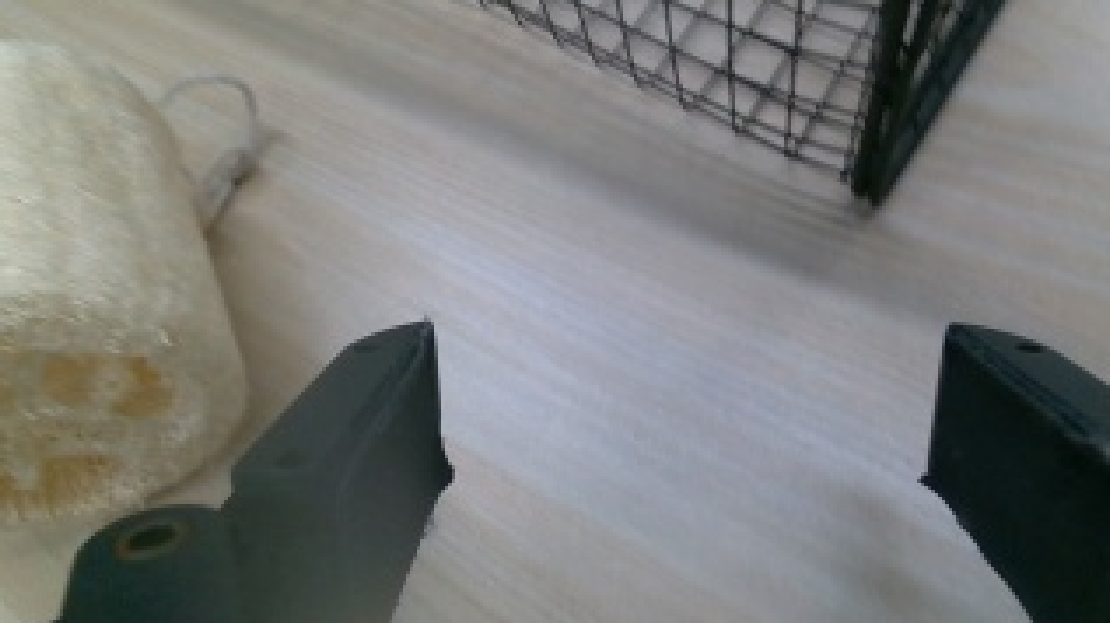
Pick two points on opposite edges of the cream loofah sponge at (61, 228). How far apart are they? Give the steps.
Physical span ≈ 8.9 cm
Opposite edges: (61, 50), (61, 512)
Span in pixels = 512 - 50 = 462 px
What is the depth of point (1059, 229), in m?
0.150
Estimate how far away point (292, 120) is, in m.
0.196
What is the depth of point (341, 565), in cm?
6.8
